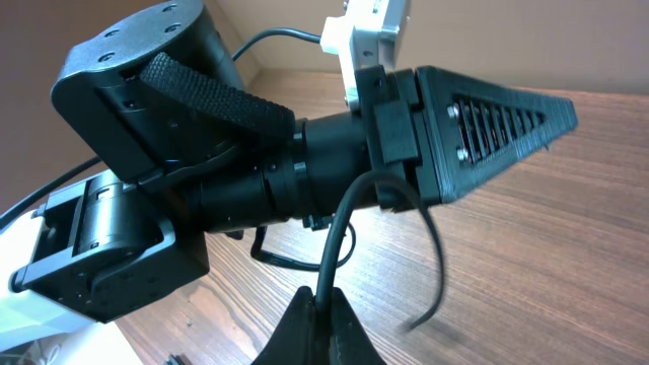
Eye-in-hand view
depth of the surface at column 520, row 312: 423 millimetres.
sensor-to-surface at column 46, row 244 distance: 171 millimetres.
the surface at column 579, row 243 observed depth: 435 millimetres.
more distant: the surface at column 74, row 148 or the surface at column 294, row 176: The surface at column 74, row 148.
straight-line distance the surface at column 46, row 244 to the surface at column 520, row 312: 495 millimetres.
